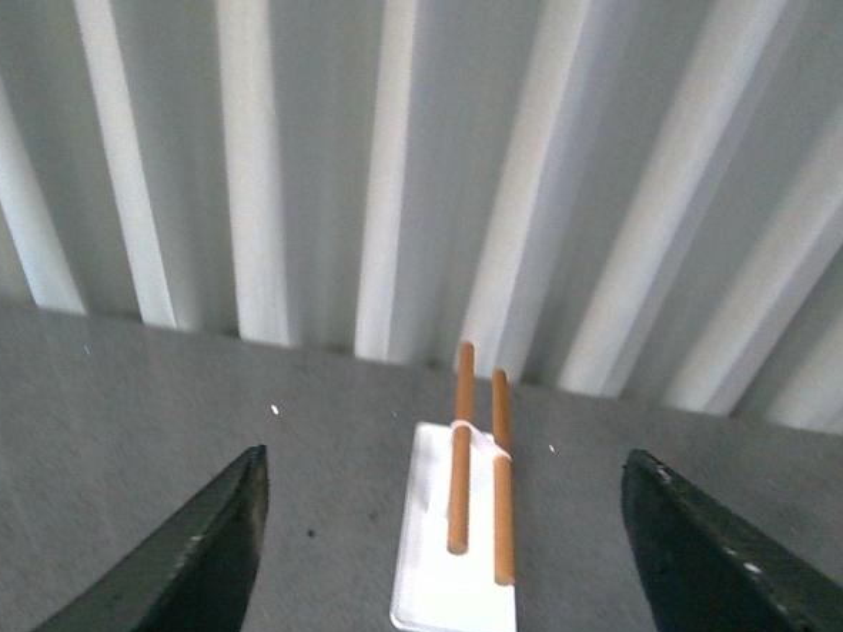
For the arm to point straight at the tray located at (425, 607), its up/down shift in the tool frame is 12.8 in down.
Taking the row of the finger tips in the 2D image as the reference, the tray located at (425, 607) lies below it.
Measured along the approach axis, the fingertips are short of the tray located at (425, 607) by 8.1 in.
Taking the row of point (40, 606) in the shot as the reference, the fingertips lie above it.
